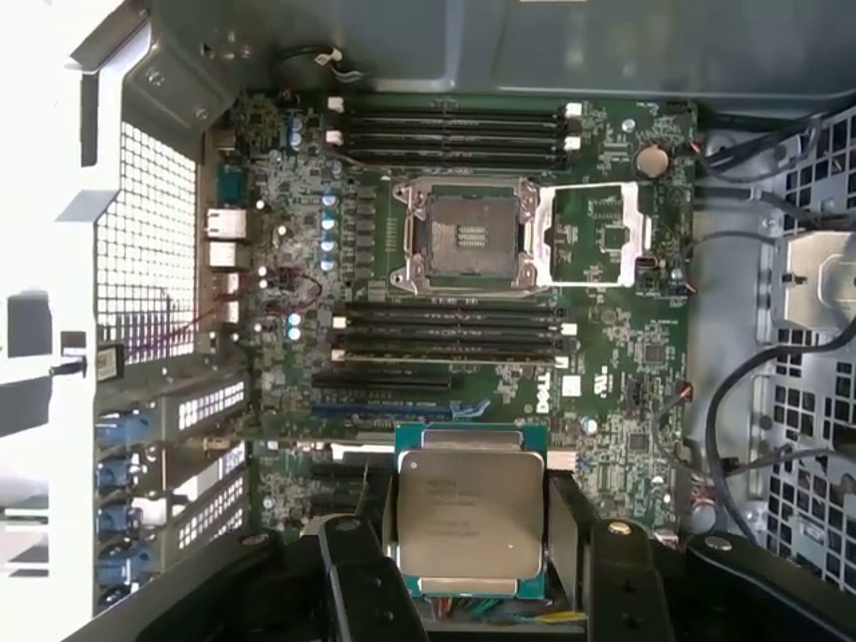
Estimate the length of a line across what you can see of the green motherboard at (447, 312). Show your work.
True span ≈ 28.5 cm
Opposite edges: (249, 311), (686, 315)
Span in the image = √((686 - 249)² + (315 - 311)²) = 437 px
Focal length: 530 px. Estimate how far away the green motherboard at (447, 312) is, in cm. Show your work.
Depth = focal length · true span / span in the image = 530 · 28.5 / 437 = 34.6 cm
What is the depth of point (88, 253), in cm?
19.5
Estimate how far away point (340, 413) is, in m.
0.344
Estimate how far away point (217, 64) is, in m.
0.265
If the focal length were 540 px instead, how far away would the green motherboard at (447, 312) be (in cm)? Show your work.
Depth = focal length · true span / span in the image = 540 · 28.5 / 437 = 35.2 cm
